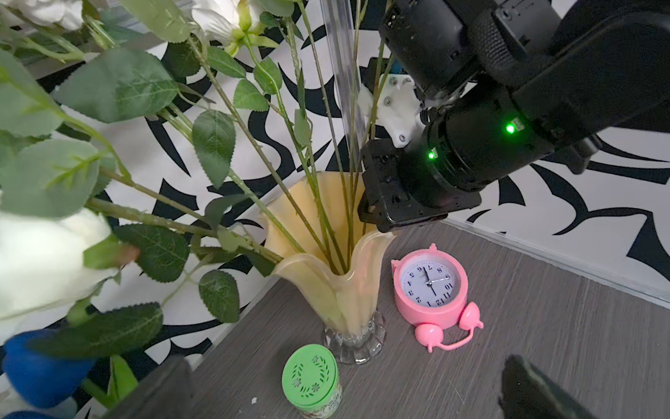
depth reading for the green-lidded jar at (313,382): 0.393 m
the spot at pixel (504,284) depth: 0.493 m
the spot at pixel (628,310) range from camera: 0.434 m
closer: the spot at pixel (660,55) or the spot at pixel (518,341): The spot at pixel (660,55)
